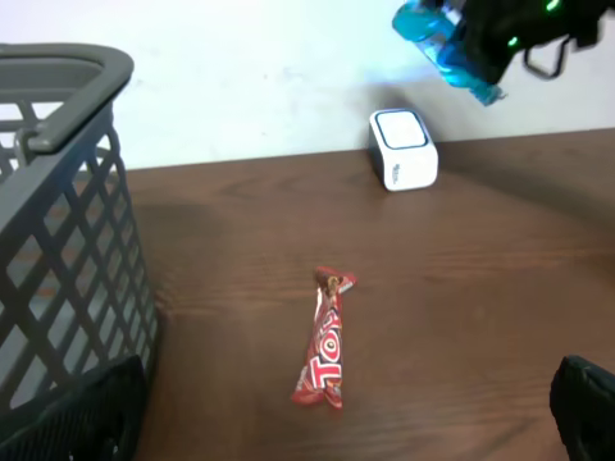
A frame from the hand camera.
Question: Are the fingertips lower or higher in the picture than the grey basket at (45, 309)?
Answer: lower

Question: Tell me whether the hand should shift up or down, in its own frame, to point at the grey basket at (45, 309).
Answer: down

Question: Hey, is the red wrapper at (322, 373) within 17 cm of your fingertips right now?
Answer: no

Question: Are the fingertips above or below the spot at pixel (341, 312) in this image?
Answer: below

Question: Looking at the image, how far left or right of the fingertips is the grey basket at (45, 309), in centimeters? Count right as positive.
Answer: -15.3

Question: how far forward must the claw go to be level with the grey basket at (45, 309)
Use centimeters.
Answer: 10.0

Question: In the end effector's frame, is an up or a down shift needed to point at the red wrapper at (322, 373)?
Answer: down

